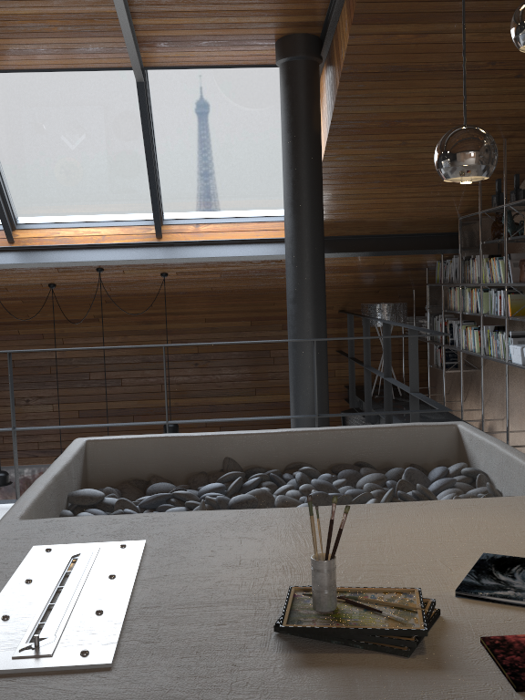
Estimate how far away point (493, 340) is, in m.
6.541
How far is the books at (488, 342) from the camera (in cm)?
661.6
